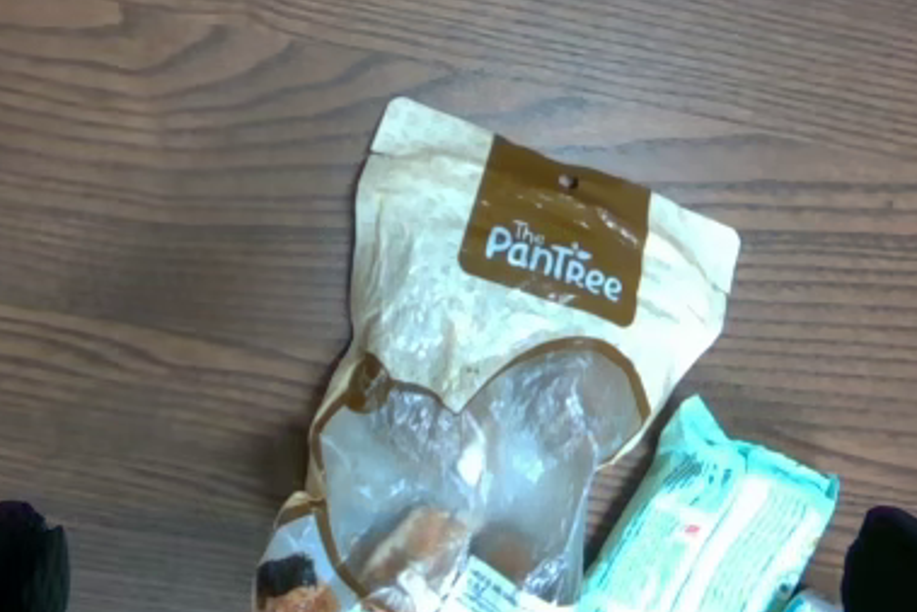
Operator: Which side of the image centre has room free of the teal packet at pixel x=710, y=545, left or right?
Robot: left
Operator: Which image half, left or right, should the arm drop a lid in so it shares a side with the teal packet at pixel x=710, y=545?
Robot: right
